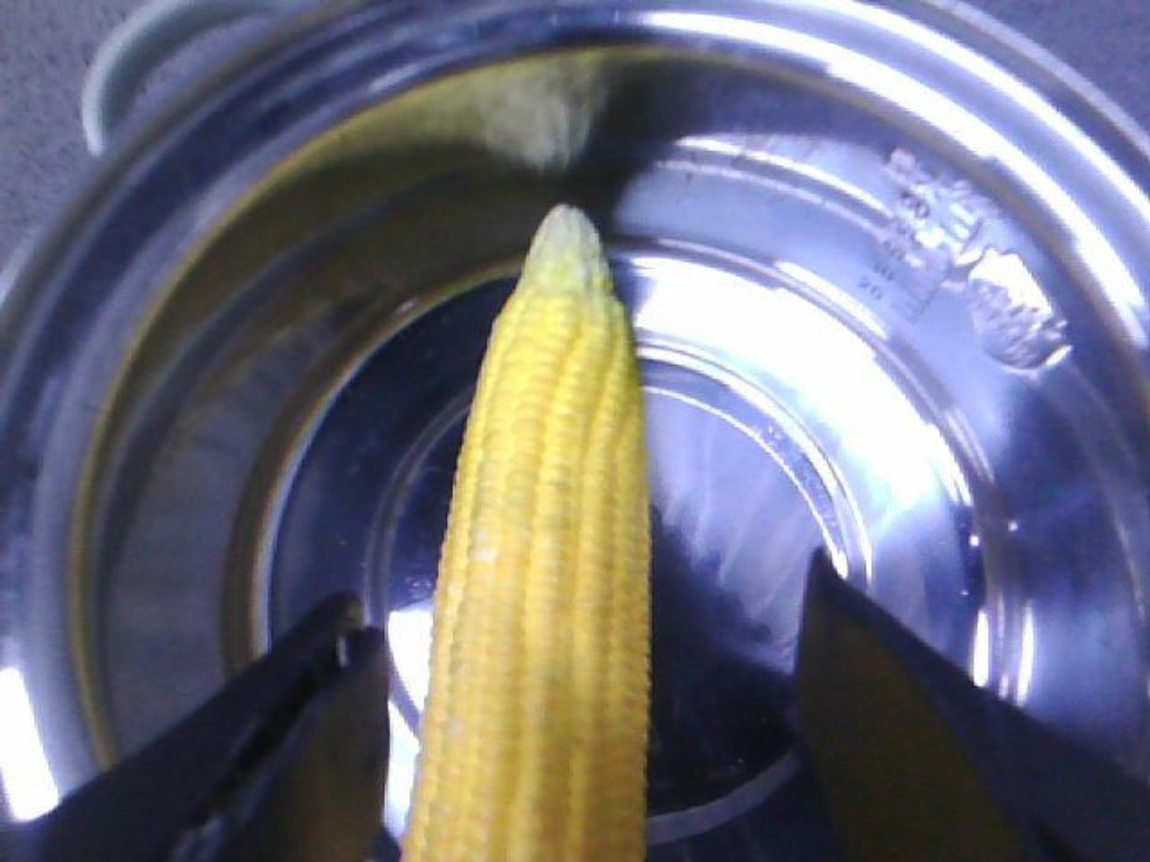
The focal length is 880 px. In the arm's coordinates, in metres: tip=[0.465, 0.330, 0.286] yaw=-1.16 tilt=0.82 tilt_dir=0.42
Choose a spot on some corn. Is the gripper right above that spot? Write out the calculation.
Corn: pixel (538, 611)
Spot straight below the gripper: (595, 700)
Offset right in the image ≈ -0.010 m
Offset up in the image ≈ 0.015 m
Image right, in the arm's axes = (cos(yaw), sin(yaw)) = (cos(-1.16), sin(-1.16)) = (0.399, -0.917)
Image up, in the arm's axes = (-sin(yaw), cos(yaw)) = (0.917, 0.399)
Move = offset right * image right + offset up * image up = -0.010 * (0.399, -0.917) + 0.015 * (0.917, 0.399) = (0.010, 0.015) m
Target = tip + move = (0.465, 0.330) + (0.010, 0.015) = (0.475, 0.345) m
Distance to move = sqrt(0.010^2 + 0.015^2) = 0.018 m
Lined up (within 0.02 m)? 0.018 < 0.02, so yes
